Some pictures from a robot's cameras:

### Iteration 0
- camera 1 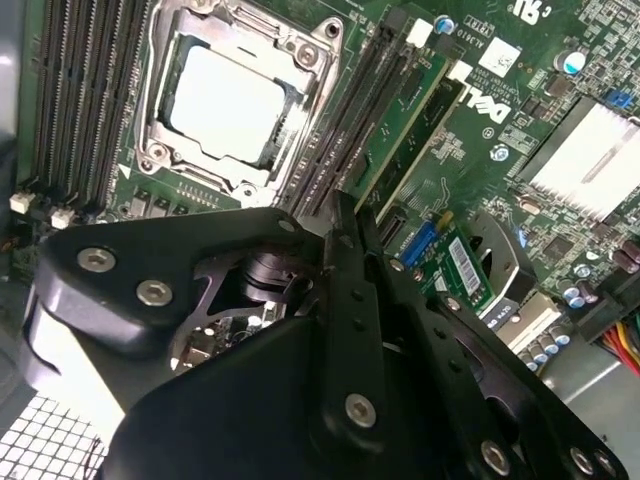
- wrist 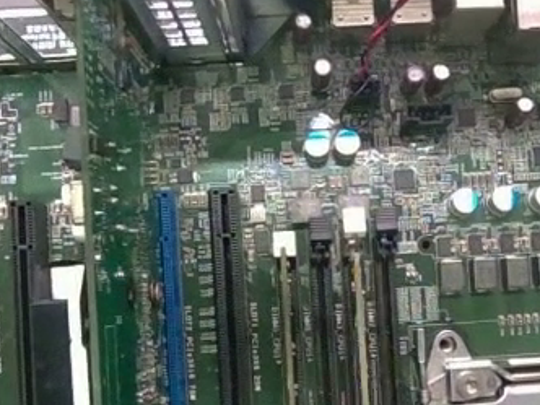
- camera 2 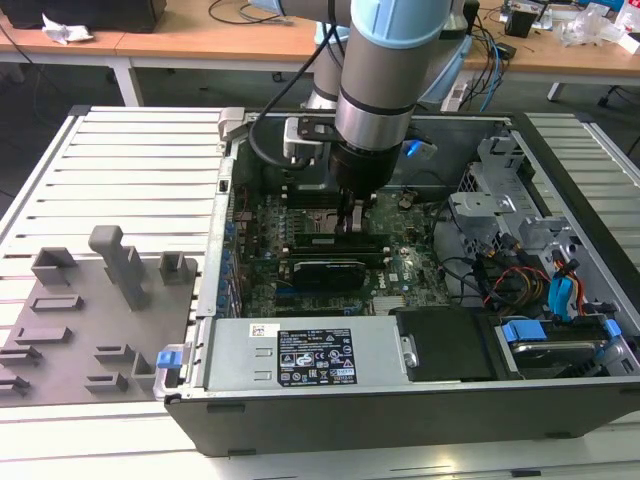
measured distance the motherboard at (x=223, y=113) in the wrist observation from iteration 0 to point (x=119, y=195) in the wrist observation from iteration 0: 7 cm

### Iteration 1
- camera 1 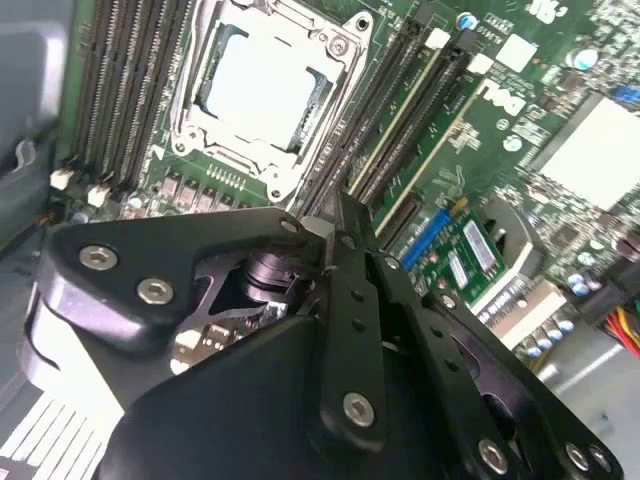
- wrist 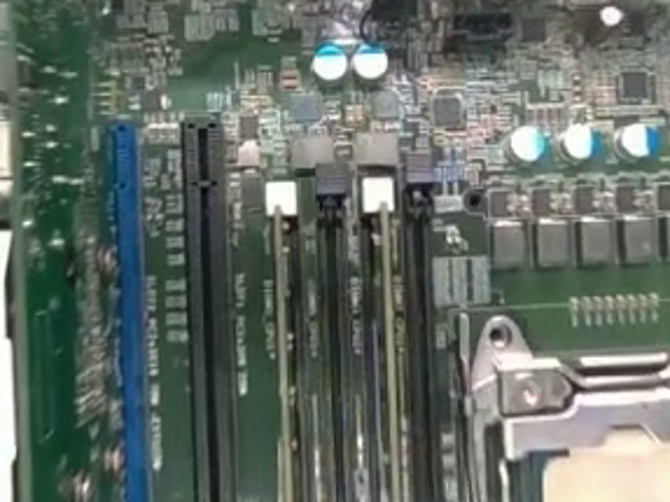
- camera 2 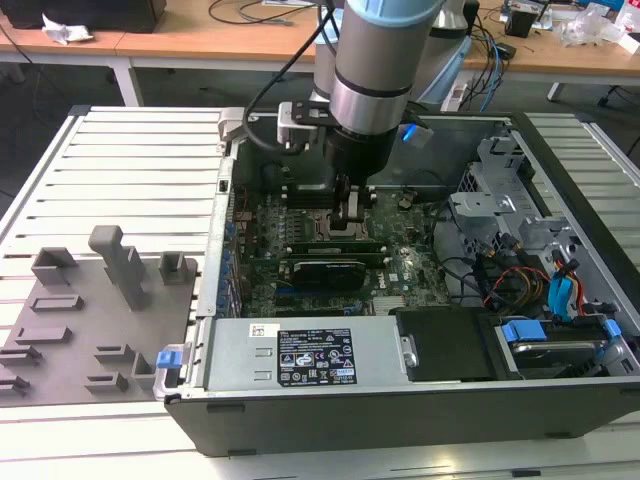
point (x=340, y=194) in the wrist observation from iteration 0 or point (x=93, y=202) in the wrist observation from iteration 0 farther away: Point (x=340, y=194) in the wrist observation from iteration 0
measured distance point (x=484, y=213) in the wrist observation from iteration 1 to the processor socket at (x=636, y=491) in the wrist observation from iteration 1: 7 cm
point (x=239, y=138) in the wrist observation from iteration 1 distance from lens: 22 cm
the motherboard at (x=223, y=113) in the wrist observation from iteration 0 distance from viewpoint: 21 cm
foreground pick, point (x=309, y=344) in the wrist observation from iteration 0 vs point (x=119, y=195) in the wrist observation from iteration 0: Point (x=119, y=195) in the wrist observation from iteration 0
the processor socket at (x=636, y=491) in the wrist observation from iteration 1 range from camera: 21 cm
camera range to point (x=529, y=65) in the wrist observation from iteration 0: 21 cm
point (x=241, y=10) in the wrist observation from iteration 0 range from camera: 20 cm
